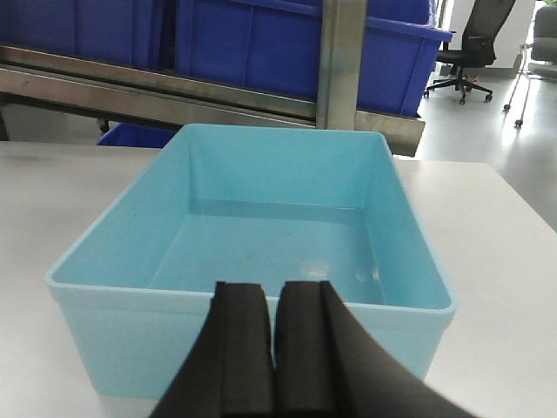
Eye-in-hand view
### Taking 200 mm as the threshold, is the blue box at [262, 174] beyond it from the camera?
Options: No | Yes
Yes

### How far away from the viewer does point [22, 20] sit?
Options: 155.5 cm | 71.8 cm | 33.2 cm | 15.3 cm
71.8 cm

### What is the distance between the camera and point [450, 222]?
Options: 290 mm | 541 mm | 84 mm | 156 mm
541 mm

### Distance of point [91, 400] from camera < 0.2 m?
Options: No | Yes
No

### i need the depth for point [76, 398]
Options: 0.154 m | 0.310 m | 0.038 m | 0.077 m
0.310 m

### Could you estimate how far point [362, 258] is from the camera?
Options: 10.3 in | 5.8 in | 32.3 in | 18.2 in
18.2 in

